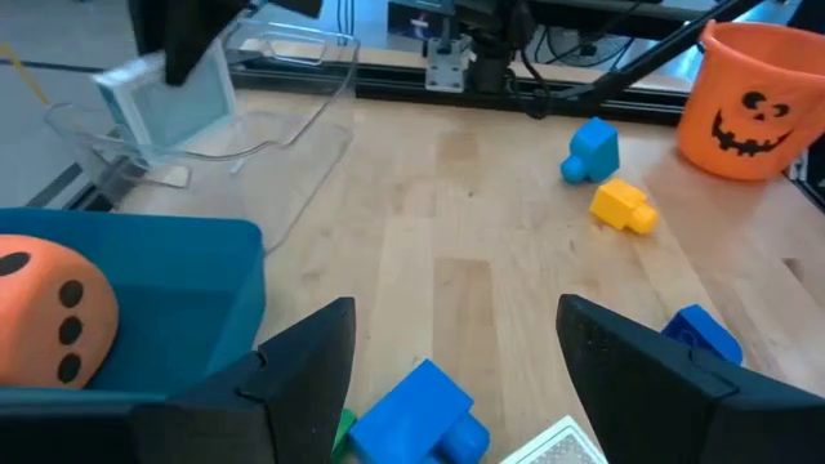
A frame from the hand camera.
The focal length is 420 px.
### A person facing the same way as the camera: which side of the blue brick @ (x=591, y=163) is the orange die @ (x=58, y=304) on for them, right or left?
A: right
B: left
B

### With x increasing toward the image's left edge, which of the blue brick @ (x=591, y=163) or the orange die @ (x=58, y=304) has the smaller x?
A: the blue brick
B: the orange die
A

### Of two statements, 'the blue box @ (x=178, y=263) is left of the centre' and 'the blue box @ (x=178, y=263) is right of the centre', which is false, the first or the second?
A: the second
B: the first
A

